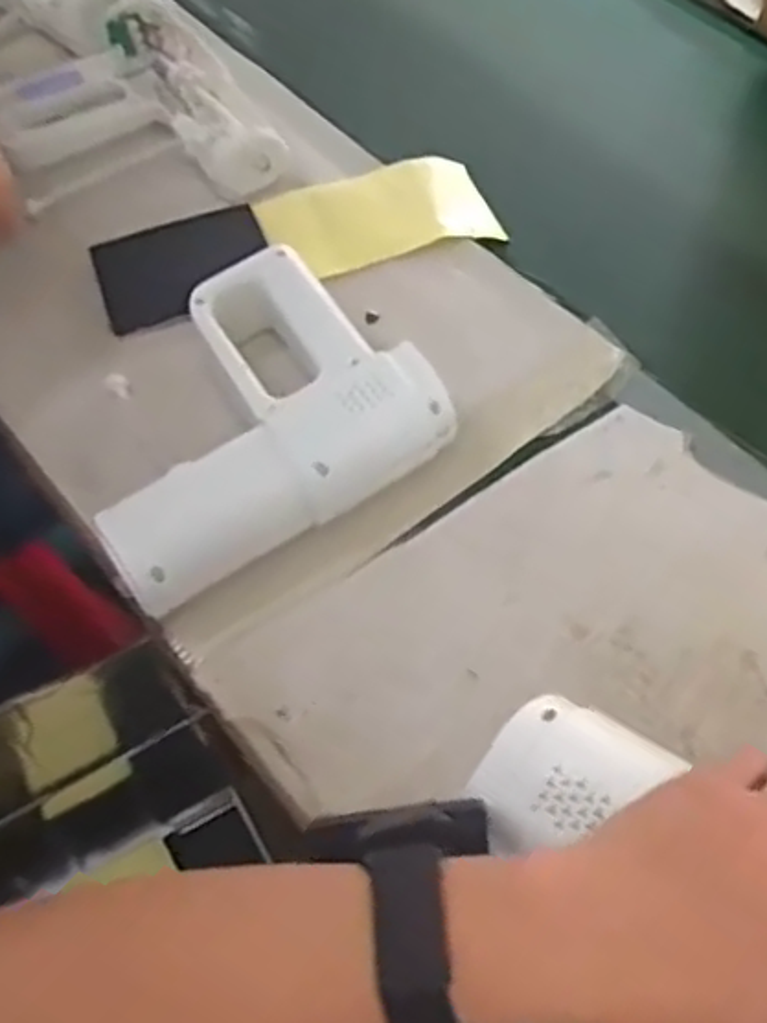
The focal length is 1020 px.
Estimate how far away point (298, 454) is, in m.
0.59
